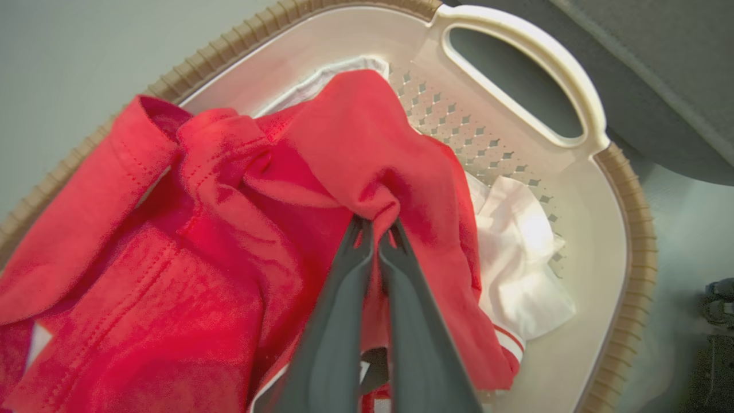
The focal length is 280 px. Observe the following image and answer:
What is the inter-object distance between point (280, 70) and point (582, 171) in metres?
0.20

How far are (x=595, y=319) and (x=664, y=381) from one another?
11.77 inches

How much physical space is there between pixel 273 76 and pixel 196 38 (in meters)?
0.21

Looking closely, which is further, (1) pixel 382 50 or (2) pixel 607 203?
(1) pixel 382 50

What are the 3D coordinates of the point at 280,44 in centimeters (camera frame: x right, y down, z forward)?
(-5.4, -10.7, 16.8)

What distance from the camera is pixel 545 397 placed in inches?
5.17

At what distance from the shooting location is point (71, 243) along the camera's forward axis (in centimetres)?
11.8

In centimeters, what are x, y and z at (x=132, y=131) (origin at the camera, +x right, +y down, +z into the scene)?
(-10.0, -3.7, 11.3)

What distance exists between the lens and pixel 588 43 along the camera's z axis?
0.23 meters

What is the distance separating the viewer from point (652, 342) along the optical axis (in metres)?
0.31

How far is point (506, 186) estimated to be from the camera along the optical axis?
0.670 feet

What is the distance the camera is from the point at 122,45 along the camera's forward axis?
286 mm

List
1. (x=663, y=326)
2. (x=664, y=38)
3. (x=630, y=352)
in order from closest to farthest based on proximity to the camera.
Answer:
(x=630, y=352) → (x=664, y=38) → (x=663, y=326)

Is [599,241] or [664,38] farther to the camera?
[664,38]

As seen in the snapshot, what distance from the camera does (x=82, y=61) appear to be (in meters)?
0.28

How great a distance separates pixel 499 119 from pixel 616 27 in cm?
13.5

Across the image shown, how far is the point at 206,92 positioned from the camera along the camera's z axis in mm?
153
